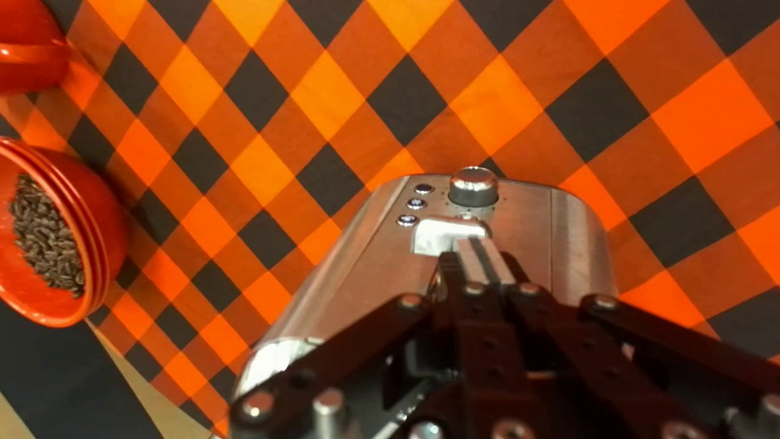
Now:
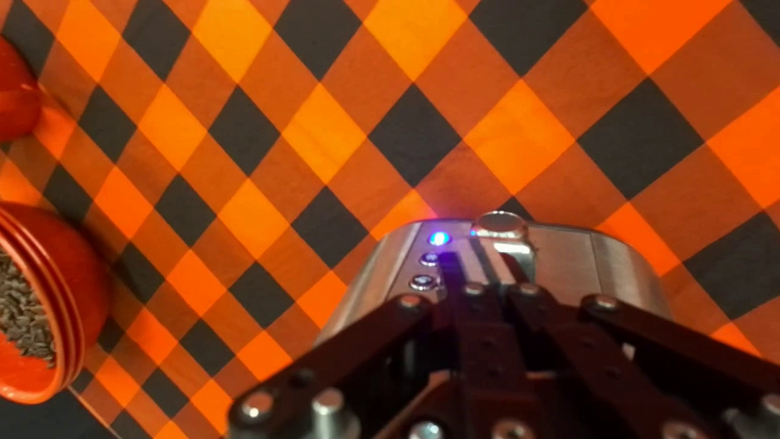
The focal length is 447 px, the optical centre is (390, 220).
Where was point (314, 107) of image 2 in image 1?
[320, 72]
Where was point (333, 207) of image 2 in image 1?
[333, 162]
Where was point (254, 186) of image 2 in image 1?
[264, 140]
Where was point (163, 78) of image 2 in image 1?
[184, 39]
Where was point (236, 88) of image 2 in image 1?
[250, 51]
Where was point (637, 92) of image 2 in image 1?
[596, 70]
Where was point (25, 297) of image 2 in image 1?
[54, 234]
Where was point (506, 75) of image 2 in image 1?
[487, 51]
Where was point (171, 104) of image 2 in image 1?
[190, 64]
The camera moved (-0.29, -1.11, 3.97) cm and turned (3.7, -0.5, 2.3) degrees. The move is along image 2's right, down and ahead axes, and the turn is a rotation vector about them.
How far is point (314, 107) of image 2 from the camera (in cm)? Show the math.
Match in image 1: (320, 72)
Lens distortion: small
With the camera's turn undone = (320, 72) rotated by (-3.7, 0.5, -2.3) degrees = (320, 106)
Shift in x = 320 - 314 = 6 px, too small to triangulate
Estimated depth ~ 25.9 cm
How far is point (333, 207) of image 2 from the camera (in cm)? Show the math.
Match in image 1: (333, 162)
Lens distortion: small
With the camera's turn undone = (333, 162) rotated by (-3.7, 0.5, -2.3) degrees = (336, 193)
Shift in y = 193 - 207 = -14 px
Pixels from centre = 193 - 220 = -27 px
Depth = (focal length * move down - pixels from centre * move ahead) / shift = (447 * (-1.11) - (-27) * 3.97) / (-14) = (-496.17 - (-107.19)) / (-14) = -388.98 / (-14) = 27.8 cm
